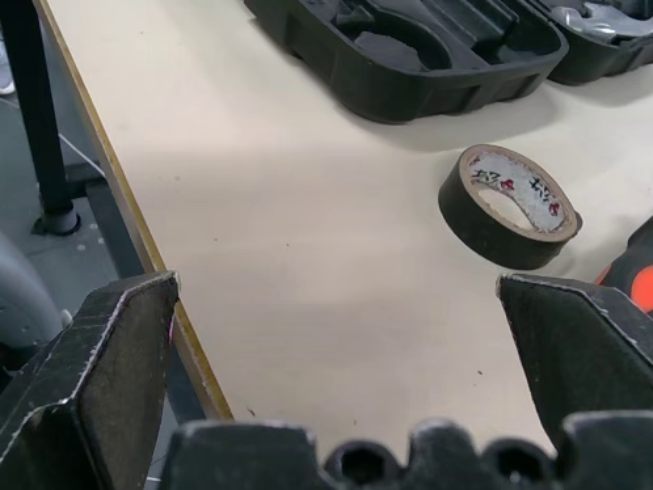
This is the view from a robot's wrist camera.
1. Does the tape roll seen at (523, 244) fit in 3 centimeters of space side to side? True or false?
false
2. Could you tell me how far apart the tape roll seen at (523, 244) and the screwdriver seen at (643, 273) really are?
around 4.4 centimeters
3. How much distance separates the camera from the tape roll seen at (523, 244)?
around 19.5 centimeters
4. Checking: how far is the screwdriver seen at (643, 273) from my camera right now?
around 18.8 centimeters
